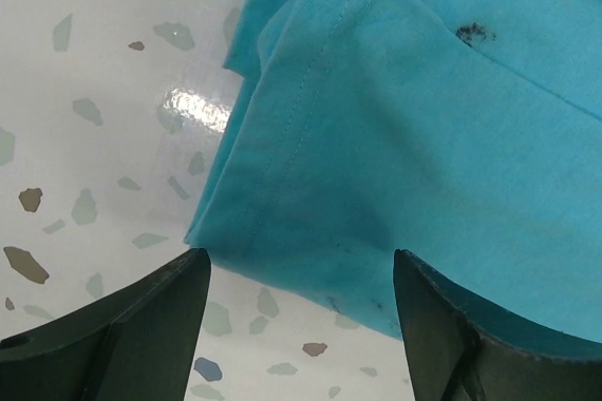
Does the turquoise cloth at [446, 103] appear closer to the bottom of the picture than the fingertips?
No.

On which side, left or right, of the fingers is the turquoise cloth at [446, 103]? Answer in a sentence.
Pretty sure it's right.

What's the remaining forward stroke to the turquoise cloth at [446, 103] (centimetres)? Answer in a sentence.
I'd say 2.7 cm.

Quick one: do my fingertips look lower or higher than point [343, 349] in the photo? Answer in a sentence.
The fingertips are higher in the photo.

